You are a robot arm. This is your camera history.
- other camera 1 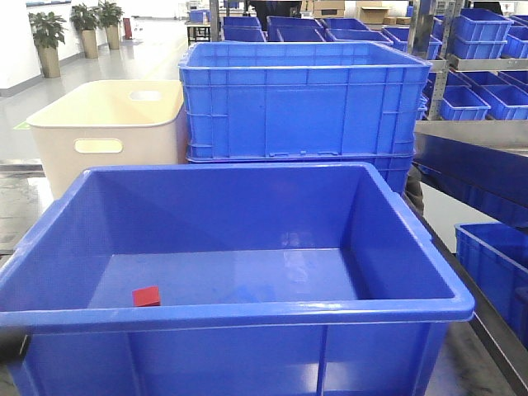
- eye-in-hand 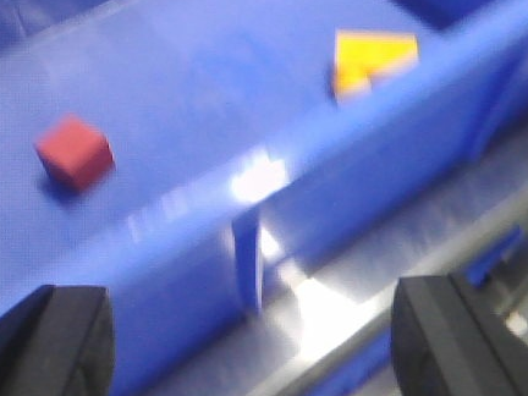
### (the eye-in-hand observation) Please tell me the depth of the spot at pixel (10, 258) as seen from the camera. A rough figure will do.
The z-distance from the camera to the spot at pixel (10, 258) is 40 centimeters.

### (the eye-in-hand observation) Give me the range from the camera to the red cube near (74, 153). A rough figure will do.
From where the picture was taken, the red cube near (74, 153) is about 40 centimeters away.

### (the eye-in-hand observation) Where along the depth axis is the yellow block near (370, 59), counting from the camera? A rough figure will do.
From the look of it, the yellow block near (370, 59) is 46 centimeters from the camera.

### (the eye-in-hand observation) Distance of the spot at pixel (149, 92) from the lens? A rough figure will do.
From the look of it, the spot at pixel (149, 92) is 48 centimeters from the camera.

